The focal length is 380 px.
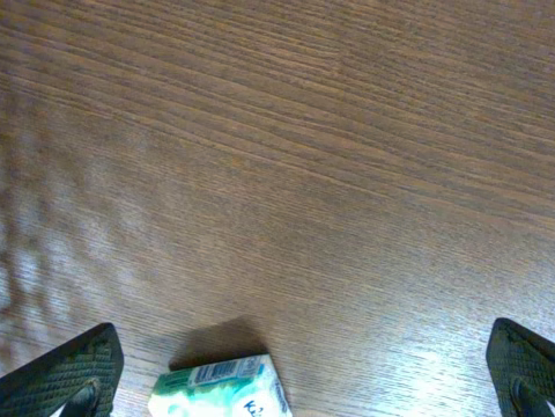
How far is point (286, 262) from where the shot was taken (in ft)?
0.700

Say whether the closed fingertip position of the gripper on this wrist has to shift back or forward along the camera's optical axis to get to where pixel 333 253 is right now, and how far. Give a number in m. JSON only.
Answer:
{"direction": "forward", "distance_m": 0.112}

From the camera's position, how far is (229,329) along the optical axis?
0.763ft

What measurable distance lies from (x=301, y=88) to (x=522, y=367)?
14.9 centimetres

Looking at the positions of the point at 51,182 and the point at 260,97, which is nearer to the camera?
the point at 260,97

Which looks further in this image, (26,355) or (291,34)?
(26,355)

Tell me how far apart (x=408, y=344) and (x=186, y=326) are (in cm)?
13.5

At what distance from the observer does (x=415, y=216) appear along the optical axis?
0.634 ft

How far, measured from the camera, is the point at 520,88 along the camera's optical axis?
0.549 feet

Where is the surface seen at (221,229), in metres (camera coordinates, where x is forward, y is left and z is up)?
(0.214, 0.031, -0.012)

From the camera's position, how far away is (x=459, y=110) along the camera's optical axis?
0.175m

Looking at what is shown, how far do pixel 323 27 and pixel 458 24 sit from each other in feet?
0.204

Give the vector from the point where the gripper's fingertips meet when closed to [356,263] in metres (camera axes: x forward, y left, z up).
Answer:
(0.111, -0.038, 0.003)

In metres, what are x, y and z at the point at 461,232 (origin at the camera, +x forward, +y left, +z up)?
(0.191, -0.098, -0.013)

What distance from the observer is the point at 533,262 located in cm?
18.9

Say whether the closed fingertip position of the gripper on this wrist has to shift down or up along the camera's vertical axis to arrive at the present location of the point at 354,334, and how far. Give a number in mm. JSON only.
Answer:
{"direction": "down", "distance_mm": 41}

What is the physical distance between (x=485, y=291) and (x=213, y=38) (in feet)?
0.639

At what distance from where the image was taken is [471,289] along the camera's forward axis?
0.653ft

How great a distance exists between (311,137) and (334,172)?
0.070 ft

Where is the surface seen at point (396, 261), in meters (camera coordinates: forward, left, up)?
(0.202, -0.065, -0.029)

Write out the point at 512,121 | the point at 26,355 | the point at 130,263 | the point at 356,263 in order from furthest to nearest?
the point at 26,355 → the point at 130,263 → the point at 356,263 → the point at 512,121

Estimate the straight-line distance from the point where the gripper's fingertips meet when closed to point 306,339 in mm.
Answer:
139

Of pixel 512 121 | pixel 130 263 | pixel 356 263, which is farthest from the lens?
pixel 130 263

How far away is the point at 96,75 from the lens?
201 mm

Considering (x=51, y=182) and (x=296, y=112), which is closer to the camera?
(x=296, y=112)

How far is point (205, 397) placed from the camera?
21.7 centimetres

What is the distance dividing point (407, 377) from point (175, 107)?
205mm
